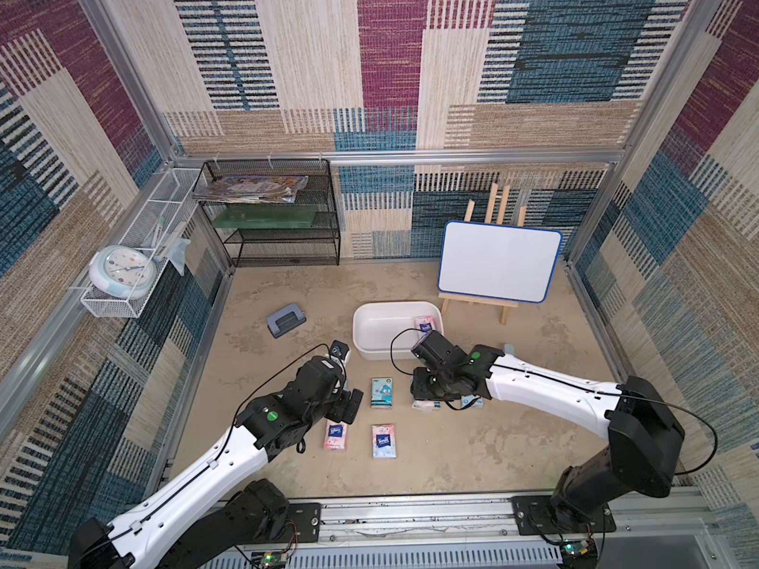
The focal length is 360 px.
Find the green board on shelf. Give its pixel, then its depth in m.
(229, 215), 1.031 m
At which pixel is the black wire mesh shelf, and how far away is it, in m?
(268, 212), 1.093 m
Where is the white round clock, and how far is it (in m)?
(126, 271), 0.684 m
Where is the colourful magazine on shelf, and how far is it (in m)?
(265, 188), 0.872 m
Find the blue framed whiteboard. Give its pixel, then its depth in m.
(475, 258), 0.954 m
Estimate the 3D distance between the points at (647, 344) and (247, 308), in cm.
112.1
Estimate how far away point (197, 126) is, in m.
0.89
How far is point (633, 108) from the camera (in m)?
0.89
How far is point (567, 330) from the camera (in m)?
1.05
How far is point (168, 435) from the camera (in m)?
0.92
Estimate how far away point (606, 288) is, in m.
1.09
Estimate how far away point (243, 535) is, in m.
0.60
